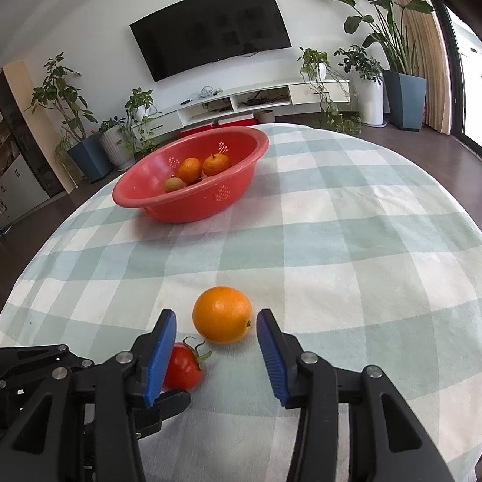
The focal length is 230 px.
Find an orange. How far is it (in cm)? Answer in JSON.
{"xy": [221, 313], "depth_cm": 12.8}
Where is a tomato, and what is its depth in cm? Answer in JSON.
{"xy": [184, 373], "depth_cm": 11.6}
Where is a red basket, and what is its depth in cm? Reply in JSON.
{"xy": [139, 188], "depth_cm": 28.9}
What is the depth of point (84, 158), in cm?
208.7
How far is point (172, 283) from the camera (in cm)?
19.5
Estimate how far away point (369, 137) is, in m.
1.261
